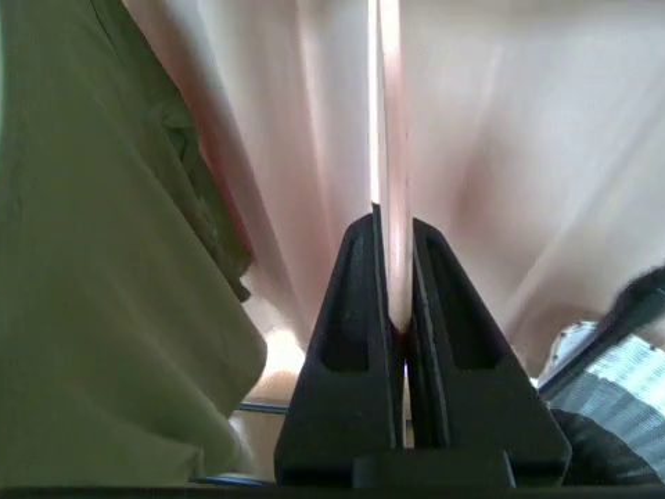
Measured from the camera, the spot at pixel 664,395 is 0.678 m away.
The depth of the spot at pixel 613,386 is 0.724 m.
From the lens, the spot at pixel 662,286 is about 0.305 m away.
